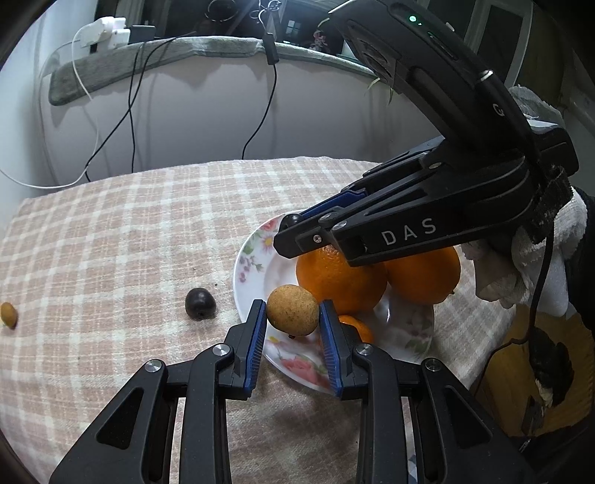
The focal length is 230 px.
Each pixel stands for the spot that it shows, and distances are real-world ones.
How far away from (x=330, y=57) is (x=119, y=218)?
0.48 metres

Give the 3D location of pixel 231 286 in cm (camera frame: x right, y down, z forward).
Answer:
(-5.3, 3.3, 19.1)

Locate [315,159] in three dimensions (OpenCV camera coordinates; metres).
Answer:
(0.041, -0.157, 0.386)

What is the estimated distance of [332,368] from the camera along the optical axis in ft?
0.25

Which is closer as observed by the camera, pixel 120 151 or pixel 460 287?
pixel 460 287

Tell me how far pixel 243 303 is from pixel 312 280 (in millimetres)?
51

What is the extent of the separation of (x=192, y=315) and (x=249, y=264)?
0.06 meters

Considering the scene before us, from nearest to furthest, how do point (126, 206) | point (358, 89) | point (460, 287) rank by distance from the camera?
point (126, 206) → point (460, 287) → point (358, 89)

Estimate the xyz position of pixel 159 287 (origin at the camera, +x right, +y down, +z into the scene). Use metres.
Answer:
(-0.116, 0.035, 0.173)

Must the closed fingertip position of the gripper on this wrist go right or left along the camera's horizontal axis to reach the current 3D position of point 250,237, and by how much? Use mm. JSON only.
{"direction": "left", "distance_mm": 35}

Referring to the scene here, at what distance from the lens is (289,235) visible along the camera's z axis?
14.3 cm

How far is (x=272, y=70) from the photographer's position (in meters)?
0.35

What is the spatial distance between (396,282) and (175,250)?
202 mm

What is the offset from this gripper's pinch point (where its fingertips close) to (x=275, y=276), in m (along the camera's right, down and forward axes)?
(-0.015, -0.010, 0.064)

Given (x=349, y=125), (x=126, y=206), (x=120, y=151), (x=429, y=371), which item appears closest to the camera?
(x=429, y=371)

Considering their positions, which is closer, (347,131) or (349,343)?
(349,343)

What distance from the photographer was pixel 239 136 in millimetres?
447

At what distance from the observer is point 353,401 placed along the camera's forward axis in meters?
0.14

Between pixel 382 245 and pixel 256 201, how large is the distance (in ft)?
0.71

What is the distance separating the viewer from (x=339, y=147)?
1.867ft

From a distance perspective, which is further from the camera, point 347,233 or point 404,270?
point 404,270

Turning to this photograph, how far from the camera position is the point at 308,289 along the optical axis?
6.53 inches

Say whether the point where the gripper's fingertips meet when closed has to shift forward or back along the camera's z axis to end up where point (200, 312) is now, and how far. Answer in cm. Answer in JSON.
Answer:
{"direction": "forward", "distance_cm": 2.8}

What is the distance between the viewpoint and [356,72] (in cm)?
39.8

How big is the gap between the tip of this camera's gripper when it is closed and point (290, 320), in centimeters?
2.0

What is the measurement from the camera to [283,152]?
1.718 ft

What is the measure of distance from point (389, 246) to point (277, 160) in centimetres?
31.6
